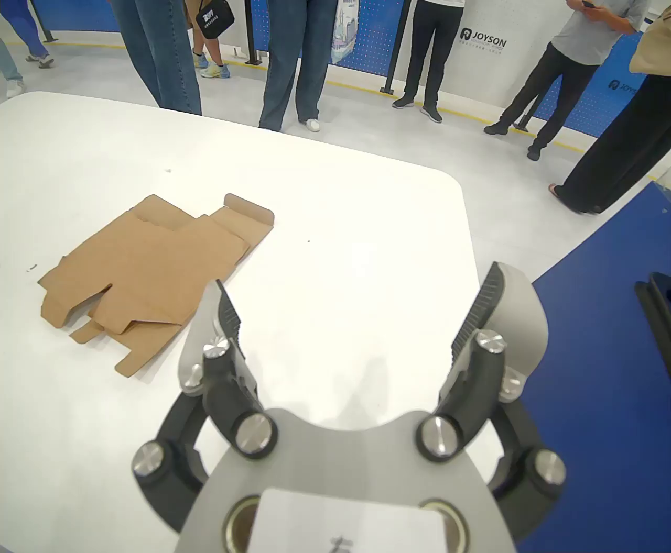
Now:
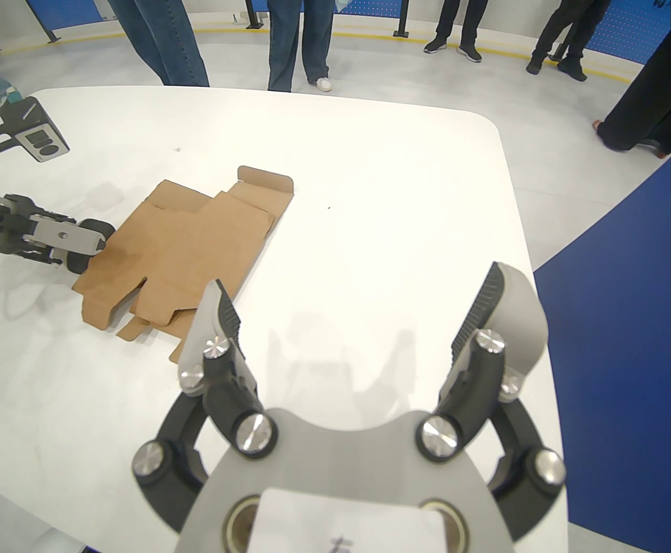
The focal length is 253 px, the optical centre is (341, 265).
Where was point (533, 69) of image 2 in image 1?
[499, 134]
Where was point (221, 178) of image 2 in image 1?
[206, 203]
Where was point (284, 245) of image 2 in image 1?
[259, 271]
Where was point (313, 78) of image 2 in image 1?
[304, 118]
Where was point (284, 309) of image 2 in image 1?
[252, 333]
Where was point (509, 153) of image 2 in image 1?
[473, 205]
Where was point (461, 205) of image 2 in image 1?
[422, 250]
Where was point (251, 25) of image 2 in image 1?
[250, 61]
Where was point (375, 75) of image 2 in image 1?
[360, 123]
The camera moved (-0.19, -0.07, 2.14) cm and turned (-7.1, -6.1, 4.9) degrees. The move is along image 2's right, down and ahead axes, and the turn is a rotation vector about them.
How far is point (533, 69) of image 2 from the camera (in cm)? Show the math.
In image 1: (499, 134)
Lens distortion: too large to triangulate
Estimated depth: about 196.9 cm
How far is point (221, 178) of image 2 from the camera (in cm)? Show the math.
In image 1: (206, 203)
Lens distortion: small
Corrected for the turn = (206, 203) rotated by (7.1, 6.1, -4.9) degrees = (229, 183)
Parallax in x = 229 - 221 = 8 px, too small to triangulate
Estimated depth: about 32.7 cm
